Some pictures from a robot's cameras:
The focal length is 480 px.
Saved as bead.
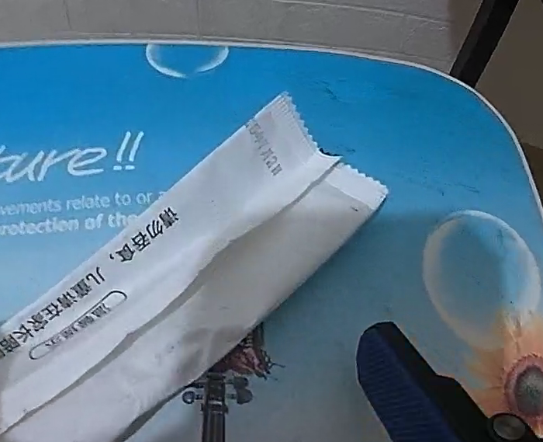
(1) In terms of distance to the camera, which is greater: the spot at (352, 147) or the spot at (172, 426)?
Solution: spot at (352, 147)
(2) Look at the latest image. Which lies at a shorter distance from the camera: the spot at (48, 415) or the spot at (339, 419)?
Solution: spot at (48, 415)
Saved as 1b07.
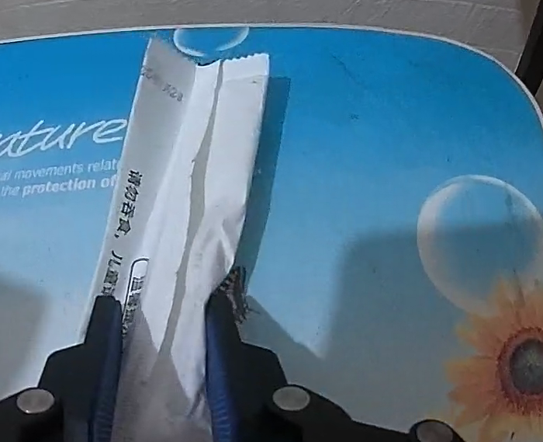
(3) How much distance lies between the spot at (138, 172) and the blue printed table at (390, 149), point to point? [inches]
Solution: 3.4
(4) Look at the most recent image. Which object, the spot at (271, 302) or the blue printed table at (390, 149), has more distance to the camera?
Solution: blue printed table at (390, 149)
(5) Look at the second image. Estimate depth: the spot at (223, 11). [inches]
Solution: 25.6
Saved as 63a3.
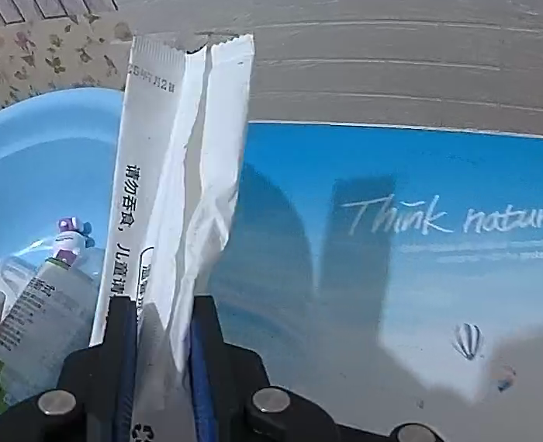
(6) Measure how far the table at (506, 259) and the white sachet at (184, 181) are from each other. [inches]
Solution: 7.6
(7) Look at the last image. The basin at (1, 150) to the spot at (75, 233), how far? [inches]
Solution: 3.1
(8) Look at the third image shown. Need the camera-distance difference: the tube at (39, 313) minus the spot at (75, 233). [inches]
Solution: -3.0
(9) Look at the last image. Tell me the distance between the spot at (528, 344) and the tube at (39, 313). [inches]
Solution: 10.0
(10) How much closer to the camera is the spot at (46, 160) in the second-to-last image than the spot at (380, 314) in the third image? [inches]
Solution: 3.0
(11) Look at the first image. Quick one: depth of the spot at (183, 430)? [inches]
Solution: 4.5
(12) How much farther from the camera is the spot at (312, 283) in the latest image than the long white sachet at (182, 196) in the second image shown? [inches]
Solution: 4.9
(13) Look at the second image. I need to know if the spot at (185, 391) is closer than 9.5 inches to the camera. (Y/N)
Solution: Y
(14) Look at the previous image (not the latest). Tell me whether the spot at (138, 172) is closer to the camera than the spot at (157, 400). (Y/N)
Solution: N
